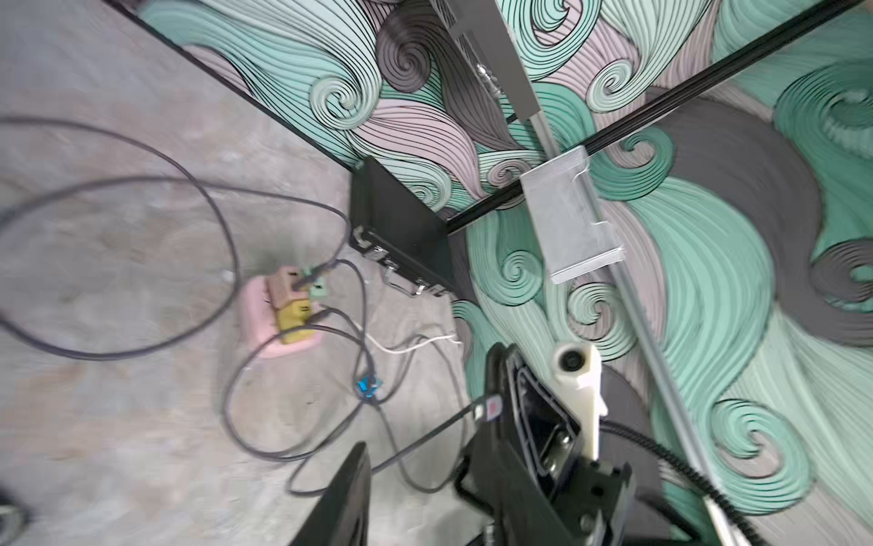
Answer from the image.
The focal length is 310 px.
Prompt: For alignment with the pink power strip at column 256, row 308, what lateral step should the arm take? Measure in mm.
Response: Around 212 millimetres left.

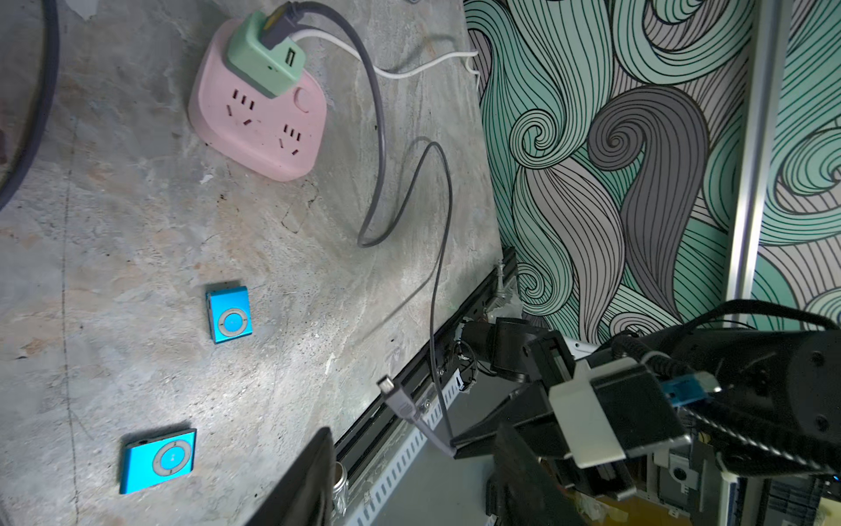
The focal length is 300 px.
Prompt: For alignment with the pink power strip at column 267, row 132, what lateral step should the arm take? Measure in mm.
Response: Around 124 millimetres left.

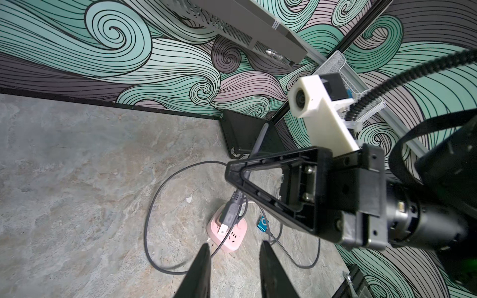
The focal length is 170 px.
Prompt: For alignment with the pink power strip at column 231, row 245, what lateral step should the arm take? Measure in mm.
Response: Around 10 millimetres left.

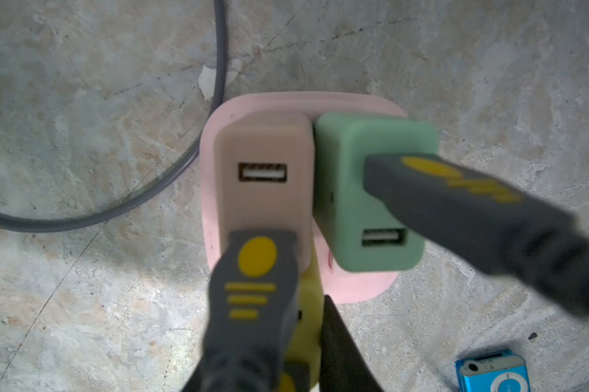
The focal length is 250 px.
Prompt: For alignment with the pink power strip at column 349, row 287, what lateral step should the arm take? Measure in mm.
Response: Around 36 millimetres right.

